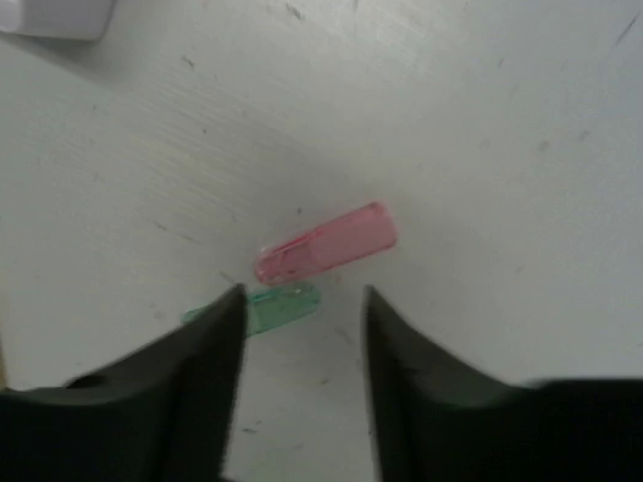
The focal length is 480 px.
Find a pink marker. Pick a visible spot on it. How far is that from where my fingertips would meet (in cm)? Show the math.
Where the fingertips would meet: pixel (304, 296), depth ≈ 14.9 cm
Pink marker: pixel (364, 232), depth ≈ 27.3 cm
Ahead = object depth − fingertip depth = 27.3 − 14.9 = 12.4 cm
Right of the fingertips ≈ 2.9 cm
Down from the fingertips ≈ -2.2 cm
Straight-line distance = √(ahead² + right² + down²) = √(12.4² + 2.9² + (-2.2)²) = 12.9 cm
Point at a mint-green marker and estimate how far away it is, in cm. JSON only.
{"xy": [280, 305], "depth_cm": 28.7}
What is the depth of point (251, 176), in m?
0.270
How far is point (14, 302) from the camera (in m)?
0.298
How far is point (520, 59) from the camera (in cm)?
24.8
